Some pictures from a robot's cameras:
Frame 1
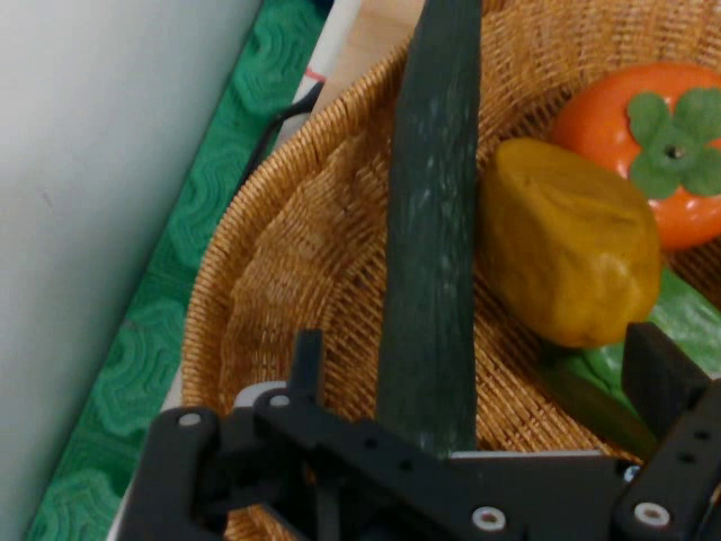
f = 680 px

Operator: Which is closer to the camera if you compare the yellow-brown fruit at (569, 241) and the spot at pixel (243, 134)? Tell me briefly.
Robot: Should be the yellow-brown fruit at (569, 241).
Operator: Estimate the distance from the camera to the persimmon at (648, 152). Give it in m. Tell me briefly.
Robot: Roughly 0.28 m from the viewpoint.
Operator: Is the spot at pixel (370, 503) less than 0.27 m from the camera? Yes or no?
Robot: Yes
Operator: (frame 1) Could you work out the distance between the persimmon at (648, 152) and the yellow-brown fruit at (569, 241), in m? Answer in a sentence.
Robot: They're about 0.07 m apart.
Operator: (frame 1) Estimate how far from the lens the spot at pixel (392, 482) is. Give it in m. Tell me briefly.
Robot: 0.10 m from the camera.
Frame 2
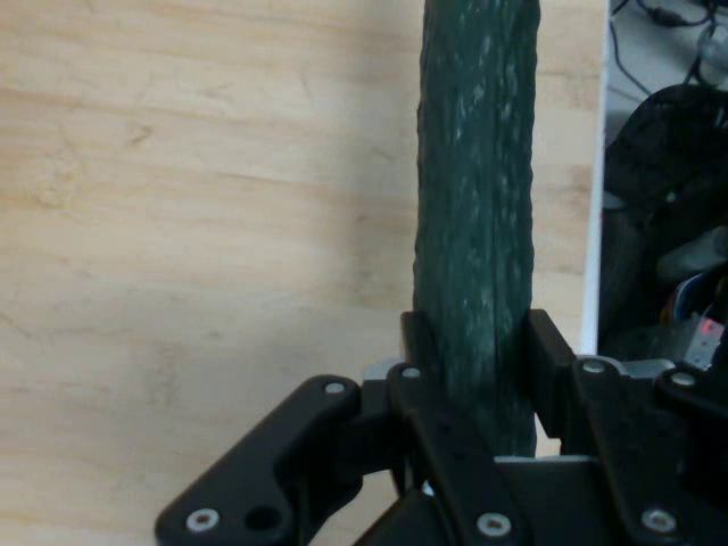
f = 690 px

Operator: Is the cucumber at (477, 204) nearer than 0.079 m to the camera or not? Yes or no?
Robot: No
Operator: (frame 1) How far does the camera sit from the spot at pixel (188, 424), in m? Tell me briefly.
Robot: 0.13 m from the camera.
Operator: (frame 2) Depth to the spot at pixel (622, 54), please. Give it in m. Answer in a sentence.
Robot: I'd estimate 0.97 m.
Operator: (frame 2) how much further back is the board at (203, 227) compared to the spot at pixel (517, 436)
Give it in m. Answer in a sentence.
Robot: The board at (203, 227) sits 0.10 m further back.
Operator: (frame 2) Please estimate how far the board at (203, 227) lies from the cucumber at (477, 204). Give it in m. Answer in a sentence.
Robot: I'd say 0.14 m.
